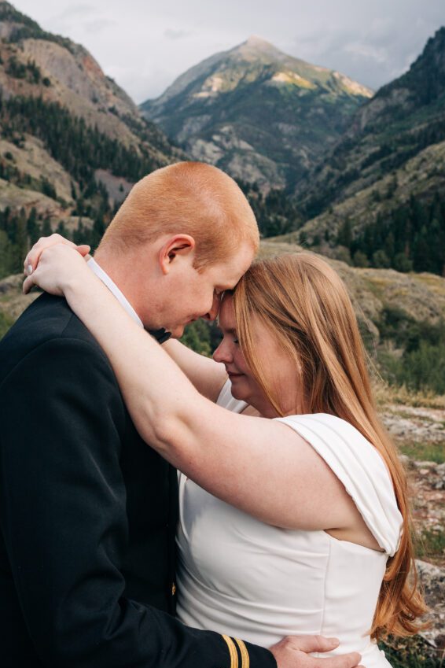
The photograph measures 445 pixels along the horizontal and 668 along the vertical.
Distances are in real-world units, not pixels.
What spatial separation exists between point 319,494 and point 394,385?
13.3 m

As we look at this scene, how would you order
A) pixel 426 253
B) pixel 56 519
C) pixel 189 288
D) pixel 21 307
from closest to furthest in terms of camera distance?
pixel 56 519, pixel 189 288, pixel 21 307, pixel 426 253

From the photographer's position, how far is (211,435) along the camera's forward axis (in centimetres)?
170

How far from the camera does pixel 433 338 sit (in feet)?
65.6

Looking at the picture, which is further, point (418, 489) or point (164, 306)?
point (418, 489)

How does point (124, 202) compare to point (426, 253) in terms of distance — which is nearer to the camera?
point (124, 202)

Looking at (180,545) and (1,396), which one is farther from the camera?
(180,545)

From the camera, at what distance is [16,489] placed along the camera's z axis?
144cm

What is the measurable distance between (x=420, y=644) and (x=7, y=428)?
130 inches

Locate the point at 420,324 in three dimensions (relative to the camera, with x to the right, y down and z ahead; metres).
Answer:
(6.62, -0.31, 20.37)

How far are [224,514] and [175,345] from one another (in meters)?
1.70

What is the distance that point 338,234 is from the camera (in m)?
60.2

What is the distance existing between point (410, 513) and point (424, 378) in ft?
48.8

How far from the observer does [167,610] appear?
79.4 inches

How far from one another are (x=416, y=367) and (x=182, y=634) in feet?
52.3

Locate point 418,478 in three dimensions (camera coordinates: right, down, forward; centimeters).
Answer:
(226, 166, 692)

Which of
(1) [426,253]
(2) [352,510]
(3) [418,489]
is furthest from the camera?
(1) [426,253]

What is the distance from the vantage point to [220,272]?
2.21 metres

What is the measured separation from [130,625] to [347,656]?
78cm

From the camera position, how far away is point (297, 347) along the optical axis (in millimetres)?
2217

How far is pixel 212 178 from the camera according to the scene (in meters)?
2.09

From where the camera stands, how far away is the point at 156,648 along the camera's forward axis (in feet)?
5.10

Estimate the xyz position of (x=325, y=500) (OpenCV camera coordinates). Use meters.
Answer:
(0.30, 0.49, 1.77)
